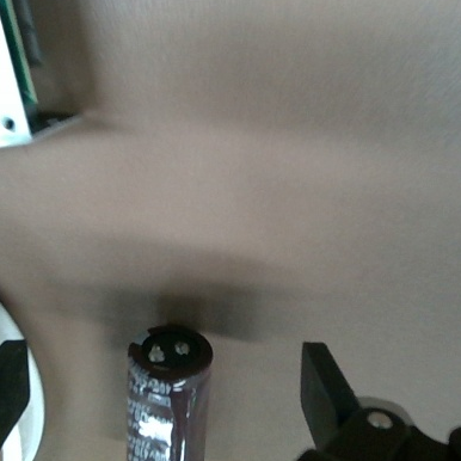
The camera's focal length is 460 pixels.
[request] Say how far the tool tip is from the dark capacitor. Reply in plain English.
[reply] The Euclidean distance from the gripper fingertips to the dark capacitor is 14 mm.
